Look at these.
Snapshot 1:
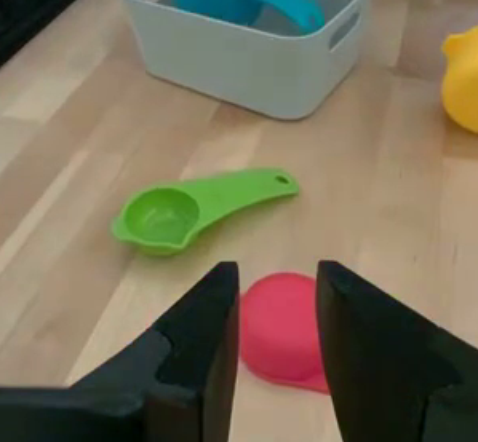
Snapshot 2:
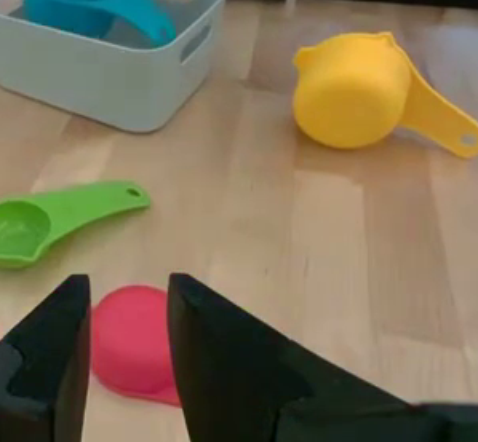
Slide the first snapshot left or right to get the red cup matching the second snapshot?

left

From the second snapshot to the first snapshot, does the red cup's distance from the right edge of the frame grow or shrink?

shrink

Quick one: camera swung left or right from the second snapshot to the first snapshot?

left

